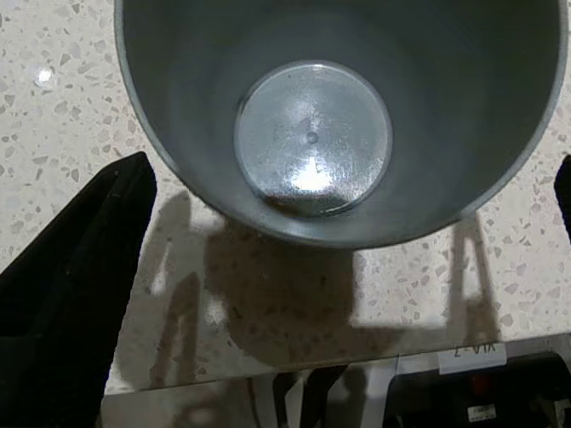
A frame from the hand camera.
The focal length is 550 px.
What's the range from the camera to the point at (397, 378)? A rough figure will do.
The camera is 79 cm from the point at (397, 378).
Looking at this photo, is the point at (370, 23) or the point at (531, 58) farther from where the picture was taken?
The point at (370, 23), it's more distant.
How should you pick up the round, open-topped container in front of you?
Close the fingers gently around its sides and lift it straight up, without squeezing hard enough to deform it.
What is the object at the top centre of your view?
It is an empty cup, seen from above.
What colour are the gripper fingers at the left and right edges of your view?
Black.
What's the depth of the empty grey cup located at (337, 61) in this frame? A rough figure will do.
Somewhere near 20 cm.
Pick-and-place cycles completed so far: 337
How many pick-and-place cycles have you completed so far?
337 cycles.
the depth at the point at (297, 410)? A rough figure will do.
I'd estimate 102 cm.
